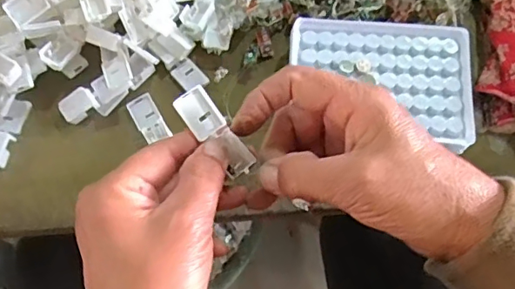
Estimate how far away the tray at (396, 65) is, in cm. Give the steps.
Endpoints: (288, 59), (471, 71)
True span ~ 13.3 cm
Apparent span = sqrt((471 - 288)**2 + (71 - 59)**2) = 183 px
Focal length ~ 530 px
Distance from the camera = focal length * true span / apparent span = 530 * 13.3 / 183 = 38.5 cm
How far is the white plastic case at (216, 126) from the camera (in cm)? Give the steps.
Endpoints: (186, 91), (247, 173)
True span ~ 5.6 cm
Apparent span = sqrt((247 - 186)**2 + (173 - 91)**2) = 102 px
Distance from the camera = focal length * true span / apparent span = 530 * 5.6 / 102 = 29.1 cm
